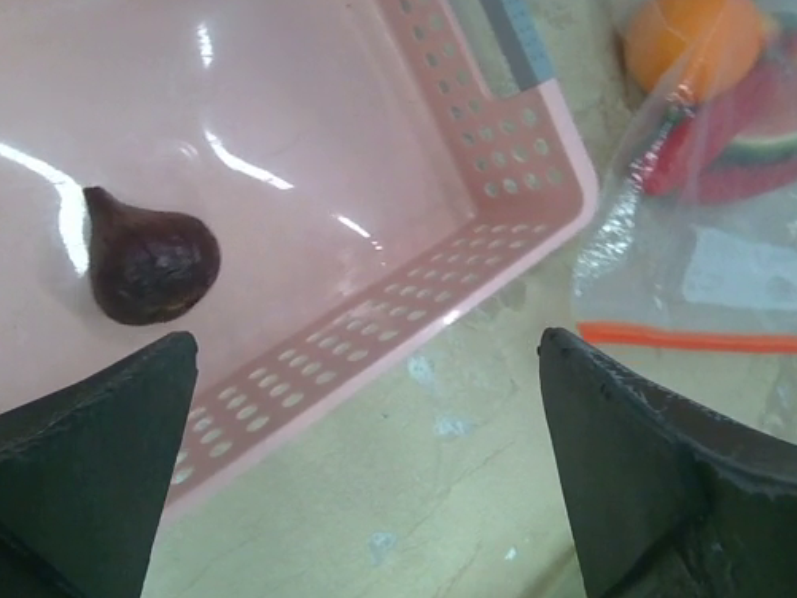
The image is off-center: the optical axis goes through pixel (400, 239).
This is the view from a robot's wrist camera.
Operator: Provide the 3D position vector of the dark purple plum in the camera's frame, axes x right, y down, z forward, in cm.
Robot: [-9.4, 1.1, 23.1]
